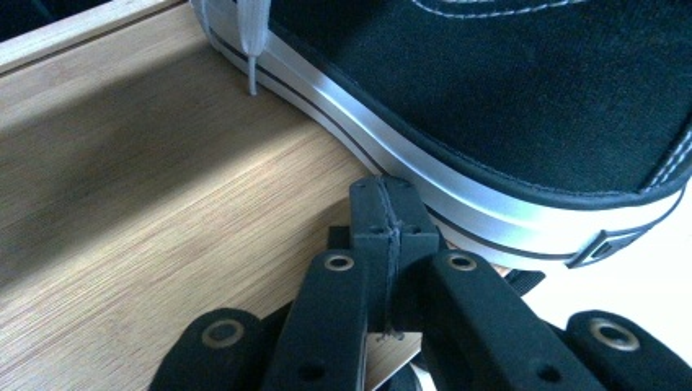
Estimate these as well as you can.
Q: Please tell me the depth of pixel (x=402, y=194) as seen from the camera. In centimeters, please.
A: Close to 8.8 centimeters.
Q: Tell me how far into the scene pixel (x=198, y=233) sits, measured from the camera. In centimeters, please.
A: It's 11.8 centimeters away.
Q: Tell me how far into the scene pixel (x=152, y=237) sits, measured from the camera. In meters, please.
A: Pixel (x=152, y=237) sits about 0.119 meters away.
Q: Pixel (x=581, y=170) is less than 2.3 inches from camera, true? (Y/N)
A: N
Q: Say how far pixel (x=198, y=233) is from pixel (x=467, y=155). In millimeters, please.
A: My estimate is 88 millimeters.
